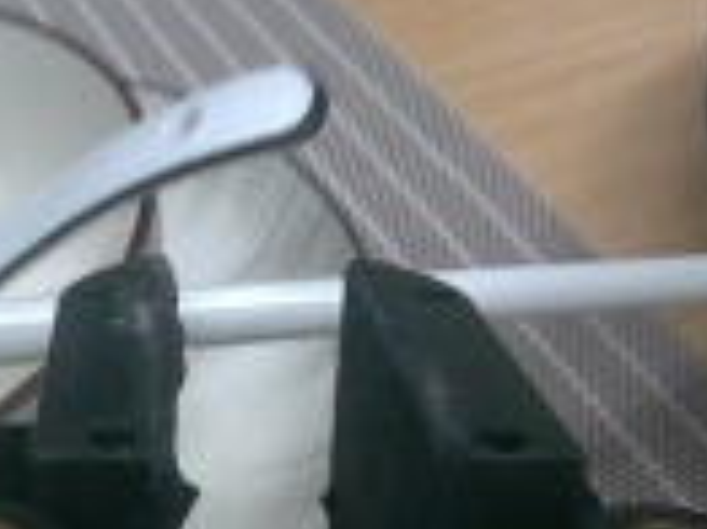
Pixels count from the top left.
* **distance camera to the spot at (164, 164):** 17 centimeters
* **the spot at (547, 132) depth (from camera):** 30 centimeters
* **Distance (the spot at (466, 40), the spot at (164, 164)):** 17 centimeters
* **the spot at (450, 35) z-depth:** 33 centimeters
